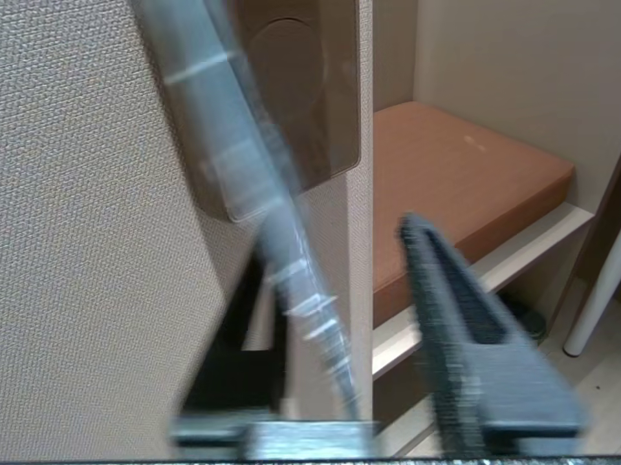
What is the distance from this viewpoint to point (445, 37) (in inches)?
35.46

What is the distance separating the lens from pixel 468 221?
0.657 meters

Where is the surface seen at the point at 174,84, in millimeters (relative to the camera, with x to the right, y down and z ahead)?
(-46, -50, 142)

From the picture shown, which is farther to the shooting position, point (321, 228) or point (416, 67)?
point (416, 67)

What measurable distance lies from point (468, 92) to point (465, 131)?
0.304 ft

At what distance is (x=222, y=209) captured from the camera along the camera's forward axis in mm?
170

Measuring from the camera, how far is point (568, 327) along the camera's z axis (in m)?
1.062

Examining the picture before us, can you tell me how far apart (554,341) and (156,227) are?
3.689 feet

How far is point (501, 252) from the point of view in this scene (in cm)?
72.2

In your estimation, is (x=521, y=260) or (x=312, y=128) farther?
(x=521, y=260)

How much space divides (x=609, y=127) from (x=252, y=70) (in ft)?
2.563

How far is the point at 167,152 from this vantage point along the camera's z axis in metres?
0.156

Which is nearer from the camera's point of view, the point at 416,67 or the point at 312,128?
the point at 312,128

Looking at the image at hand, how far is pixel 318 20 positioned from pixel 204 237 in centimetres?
9.9

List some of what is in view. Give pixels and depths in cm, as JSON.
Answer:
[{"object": "brown plate", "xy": [310, 97], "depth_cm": 16.2}, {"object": "cushion", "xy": [465, 168], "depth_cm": 77.3}]

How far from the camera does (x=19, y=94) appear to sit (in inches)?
4.76

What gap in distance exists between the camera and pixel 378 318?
1.956 feet

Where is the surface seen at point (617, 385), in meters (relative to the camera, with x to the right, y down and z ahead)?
(0.702, 0.351, 0.945)
